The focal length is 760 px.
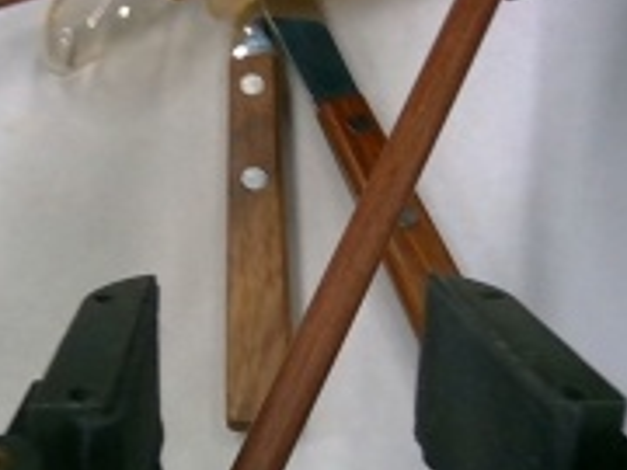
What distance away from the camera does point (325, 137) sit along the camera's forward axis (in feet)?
0.64

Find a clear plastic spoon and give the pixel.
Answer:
(102, 19)

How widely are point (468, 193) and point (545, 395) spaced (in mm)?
124

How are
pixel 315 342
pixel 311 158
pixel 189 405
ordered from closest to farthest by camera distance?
pixel 315 342 → pixel 189 405 → pixel 311 158

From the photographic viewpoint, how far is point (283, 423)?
0.09 meters

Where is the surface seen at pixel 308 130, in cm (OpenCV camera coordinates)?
(-0.2, -2.8, 20.5)

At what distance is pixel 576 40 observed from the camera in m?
0.21

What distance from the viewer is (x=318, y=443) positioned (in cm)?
17.3

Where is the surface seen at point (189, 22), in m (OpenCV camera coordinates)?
(-0.037, -0.062, 0.224)

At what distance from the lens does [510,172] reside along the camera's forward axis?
195mm

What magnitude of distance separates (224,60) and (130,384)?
15.4 cm

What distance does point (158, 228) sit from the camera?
198 millimetres

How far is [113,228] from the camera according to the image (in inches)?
7.85

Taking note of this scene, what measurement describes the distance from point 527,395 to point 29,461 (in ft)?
0.16

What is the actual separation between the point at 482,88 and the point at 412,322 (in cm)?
6.8

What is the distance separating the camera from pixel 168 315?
188 millimetres

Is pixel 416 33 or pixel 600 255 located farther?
pixel 416 33

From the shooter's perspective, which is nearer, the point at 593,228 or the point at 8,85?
the point at 593,228
